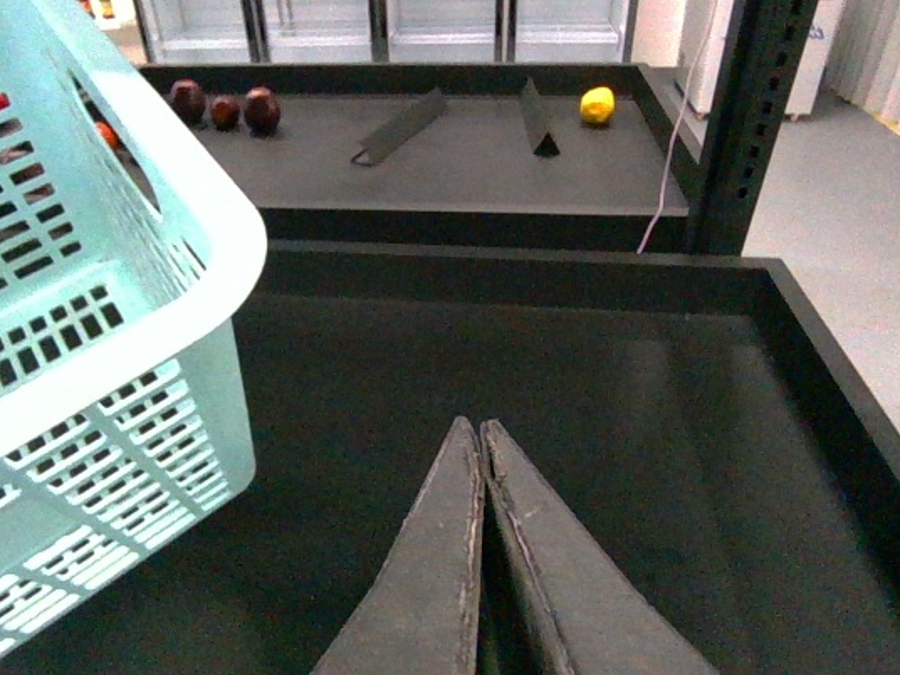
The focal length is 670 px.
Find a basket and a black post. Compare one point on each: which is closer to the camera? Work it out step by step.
Basket: pixel (52, 303), depth ≈ 42.6 cm
Black post: pixel (766, 51), depth ≈ 68.7 cm
Compare the depths: 42.6 < 68.7
Answer: basket
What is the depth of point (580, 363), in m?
0.736
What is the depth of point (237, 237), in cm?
21.2
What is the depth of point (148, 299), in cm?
41.6
